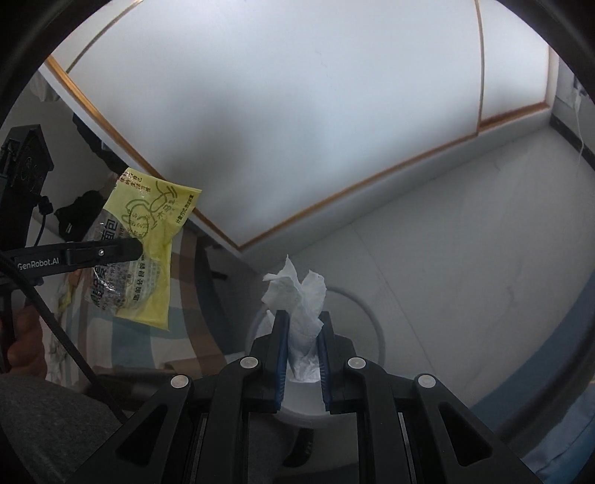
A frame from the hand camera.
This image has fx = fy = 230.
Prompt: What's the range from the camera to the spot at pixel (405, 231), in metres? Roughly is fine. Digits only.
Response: 0.53

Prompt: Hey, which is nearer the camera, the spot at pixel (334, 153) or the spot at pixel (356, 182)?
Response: spot at pixel (334, 153)

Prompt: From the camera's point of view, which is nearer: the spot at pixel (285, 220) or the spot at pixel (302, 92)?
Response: spot at pixel (302, 92)

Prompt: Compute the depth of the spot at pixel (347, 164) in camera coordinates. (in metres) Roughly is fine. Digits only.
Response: 0.45

